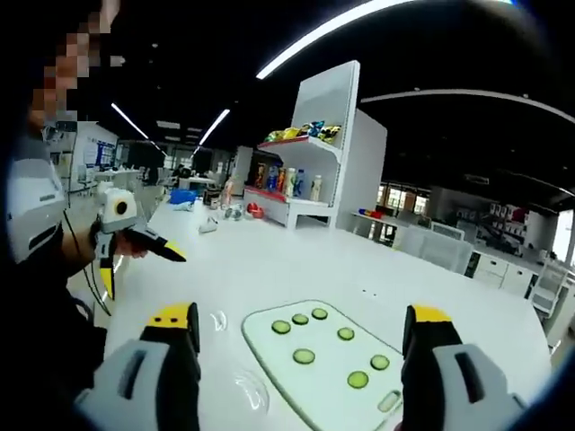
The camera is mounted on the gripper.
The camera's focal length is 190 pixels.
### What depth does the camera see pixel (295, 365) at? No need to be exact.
It's about 0.21 metres away.

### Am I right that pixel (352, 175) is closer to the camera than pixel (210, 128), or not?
yes

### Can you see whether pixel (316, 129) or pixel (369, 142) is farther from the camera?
It would be pixel (369, 142).

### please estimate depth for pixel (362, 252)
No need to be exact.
Looks like 0.84 metres.

